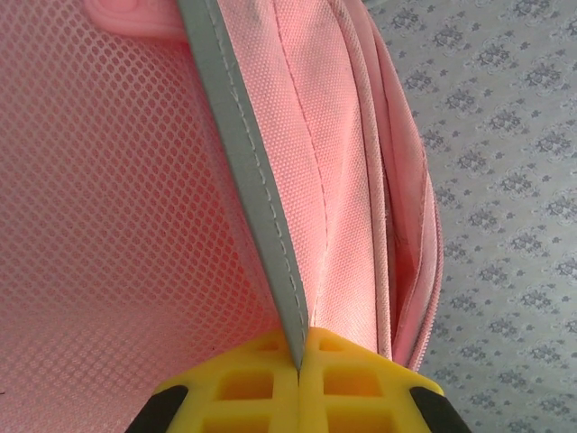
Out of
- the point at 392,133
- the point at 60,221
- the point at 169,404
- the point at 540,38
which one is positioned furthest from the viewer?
the point at 540,38

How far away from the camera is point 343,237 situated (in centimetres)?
12.0

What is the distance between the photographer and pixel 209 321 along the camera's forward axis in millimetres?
91

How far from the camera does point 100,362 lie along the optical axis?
0.09 metres

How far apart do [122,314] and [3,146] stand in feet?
0.15

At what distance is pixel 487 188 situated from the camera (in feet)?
2.21

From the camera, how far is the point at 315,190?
109mm

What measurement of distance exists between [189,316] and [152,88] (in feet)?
0.18

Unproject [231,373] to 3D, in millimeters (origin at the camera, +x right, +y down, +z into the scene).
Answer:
(-12, 31, 70)

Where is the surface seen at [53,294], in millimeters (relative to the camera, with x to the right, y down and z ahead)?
(-55, 18, 80)

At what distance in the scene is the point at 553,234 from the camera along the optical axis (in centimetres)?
64.3

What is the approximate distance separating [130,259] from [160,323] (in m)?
0.02

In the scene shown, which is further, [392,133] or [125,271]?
[392,133]

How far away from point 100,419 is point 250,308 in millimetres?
46

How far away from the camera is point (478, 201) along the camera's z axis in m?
0.68

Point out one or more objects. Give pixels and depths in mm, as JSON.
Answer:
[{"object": "grey trim strip", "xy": [252, 208], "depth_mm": 70}]

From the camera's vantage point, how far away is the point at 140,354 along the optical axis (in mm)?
88

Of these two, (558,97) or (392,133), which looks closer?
(392,133)
